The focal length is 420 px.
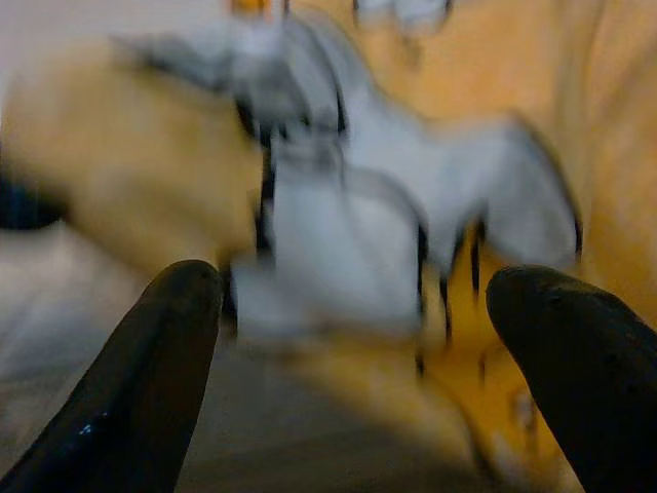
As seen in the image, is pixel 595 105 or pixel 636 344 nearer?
pixel 636 344

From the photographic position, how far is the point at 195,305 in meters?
0.08

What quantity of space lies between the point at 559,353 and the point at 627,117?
275mm

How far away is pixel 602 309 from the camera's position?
72mm

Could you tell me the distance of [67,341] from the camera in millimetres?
299

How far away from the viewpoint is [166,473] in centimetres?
7.0

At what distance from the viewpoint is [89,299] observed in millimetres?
290

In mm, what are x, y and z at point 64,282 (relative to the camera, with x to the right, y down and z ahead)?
(-183, 26, 289)

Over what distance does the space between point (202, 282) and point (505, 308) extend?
7.0 centimetres

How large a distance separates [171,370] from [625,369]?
0.07m

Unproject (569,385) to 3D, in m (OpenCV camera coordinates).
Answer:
(0.043, 0.025, 0.075)

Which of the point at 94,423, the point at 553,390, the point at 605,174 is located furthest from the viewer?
the point at 605,174

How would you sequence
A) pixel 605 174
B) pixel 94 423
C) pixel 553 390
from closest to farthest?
1. pixel 94 423
2. pixel 553 390
3. pixel 605 174

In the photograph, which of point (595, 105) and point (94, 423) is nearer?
point (94, 423)

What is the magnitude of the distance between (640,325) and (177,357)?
0.260 ft

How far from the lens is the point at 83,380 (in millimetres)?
62

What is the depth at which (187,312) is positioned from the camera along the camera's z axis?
8.0cm

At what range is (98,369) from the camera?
0.207 feet

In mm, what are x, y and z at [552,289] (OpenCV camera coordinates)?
(44, 9, 81)

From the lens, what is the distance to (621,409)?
63 mm

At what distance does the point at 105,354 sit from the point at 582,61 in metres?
0.33

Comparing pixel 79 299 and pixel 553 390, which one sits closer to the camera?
pixel 553 390
